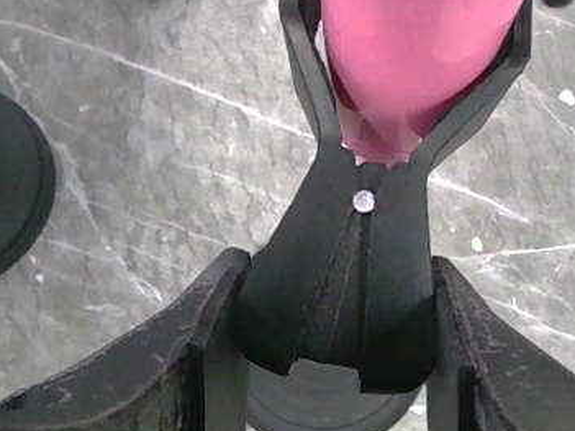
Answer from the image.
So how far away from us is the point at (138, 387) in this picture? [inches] 3.2
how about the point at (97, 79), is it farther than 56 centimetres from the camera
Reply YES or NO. NO
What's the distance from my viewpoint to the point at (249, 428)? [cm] 35.8
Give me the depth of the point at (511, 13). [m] 0.105
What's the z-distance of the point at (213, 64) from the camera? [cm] 40.4
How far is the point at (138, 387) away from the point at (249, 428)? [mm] 290
